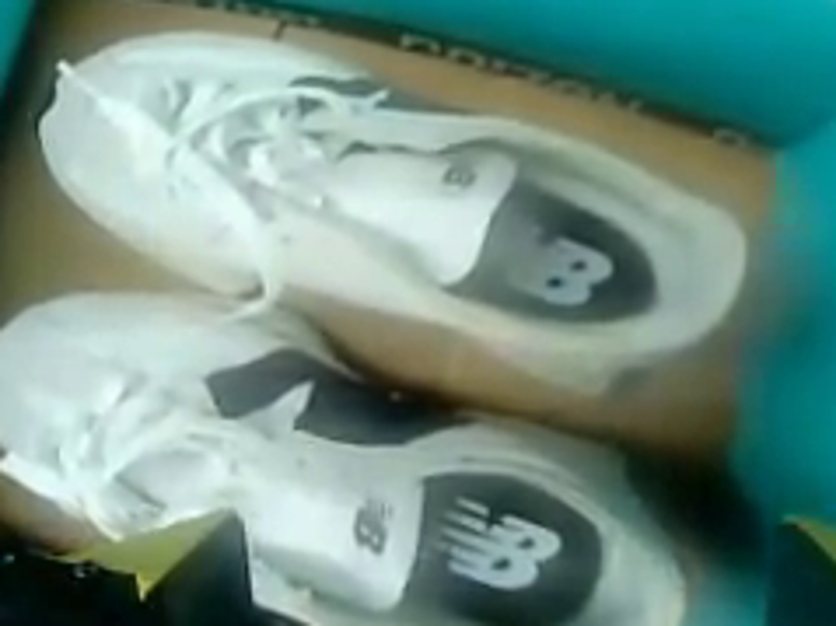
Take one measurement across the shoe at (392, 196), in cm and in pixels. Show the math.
Real span ≈ 7.0 cm
Edges: (358, 301), (424, 101)
Span in pixels = √((424 - 358)² + (301 - 101)²) = 211 px
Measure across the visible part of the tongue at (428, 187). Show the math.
Real span ≈ 4.5 cm
Edges: (378, 151), (489, 231)
Span in pixels = √((489 - 378)² + (231 - 151)²) = 137 px
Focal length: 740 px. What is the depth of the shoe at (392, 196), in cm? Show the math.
Depth = focal length × real span / span in pixels = 740 × 7.0 / 211 = 24.5 cm
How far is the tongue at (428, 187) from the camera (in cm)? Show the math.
Depth = focal length × real span / span in pixels = 740 × 4.5 / 137 = 24.3 cm
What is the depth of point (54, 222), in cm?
30.1
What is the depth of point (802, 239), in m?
0.315
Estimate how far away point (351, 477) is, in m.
0.222
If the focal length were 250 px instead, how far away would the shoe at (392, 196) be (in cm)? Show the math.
Depth = focal length × real span / span in pixels = 250 × 7.0 / 211 = 8.3 cm
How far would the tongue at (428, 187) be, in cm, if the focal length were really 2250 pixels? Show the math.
Depth = focal length × real span / span in pixels = 2250 × 4.5 / 137 = 73.9 cm
